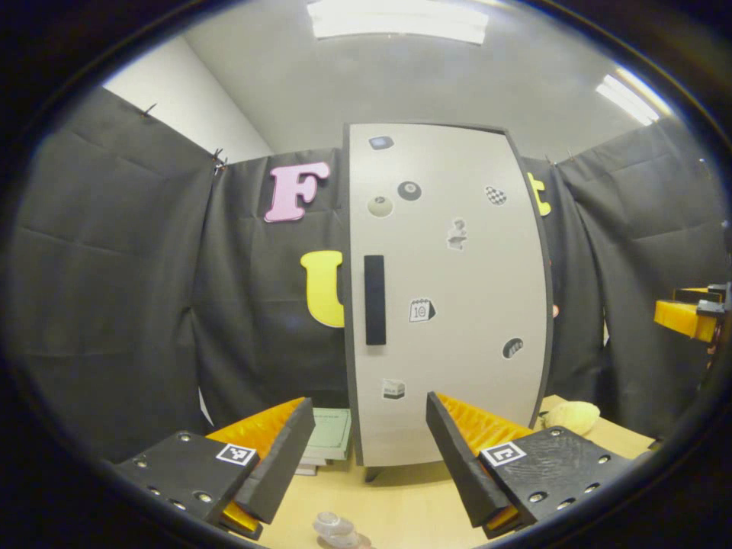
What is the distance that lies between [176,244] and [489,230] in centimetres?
113.7

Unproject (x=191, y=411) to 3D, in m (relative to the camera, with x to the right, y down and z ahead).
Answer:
(-0.780, 0.681, 0.702)

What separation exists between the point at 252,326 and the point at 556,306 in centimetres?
129.8

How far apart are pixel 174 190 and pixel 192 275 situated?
47.8 centimetres

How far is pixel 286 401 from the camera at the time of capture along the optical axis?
0.743m

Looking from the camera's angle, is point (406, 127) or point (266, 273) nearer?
point (406, 127)

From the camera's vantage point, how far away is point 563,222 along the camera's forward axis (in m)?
0.928

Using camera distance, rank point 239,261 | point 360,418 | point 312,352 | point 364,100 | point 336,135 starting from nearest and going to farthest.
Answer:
point 360,418 → point 312,352 → point 239,261 → point 364,100 → point 336,135

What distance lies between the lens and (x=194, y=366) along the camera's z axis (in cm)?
74.5

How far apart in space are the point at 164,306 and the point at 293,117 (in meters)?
2.193

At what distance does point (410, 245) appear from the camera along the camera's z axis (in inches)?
14.61

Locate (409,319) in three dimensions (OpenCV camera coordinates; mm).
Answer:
(67, 78, 363)

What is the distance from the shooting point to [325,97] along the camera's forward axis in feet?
5.255

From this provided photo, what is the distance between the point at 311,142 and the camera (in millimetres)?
2286

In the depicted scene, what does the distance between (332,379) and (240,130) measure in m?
2.438

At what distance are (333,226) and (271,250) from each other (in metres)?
0.250

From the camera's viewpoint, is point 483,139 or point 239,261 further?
point 239,261

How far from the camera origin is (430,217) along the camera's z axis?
37.5 centimetres

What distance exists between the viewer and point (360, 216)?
14.64 inches

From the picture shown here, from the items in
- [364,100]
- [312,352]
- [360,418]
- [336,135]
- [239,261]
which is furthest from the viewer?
[336,135]

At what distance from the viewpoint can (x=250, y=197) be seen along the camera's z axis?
0.910m

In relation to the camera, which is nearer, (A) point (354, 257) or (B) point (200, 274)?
(A) point (354, 257)

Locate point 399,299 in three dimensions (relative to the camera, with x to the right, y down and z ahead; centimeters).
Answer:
(5.2, 4.3, 36.6)
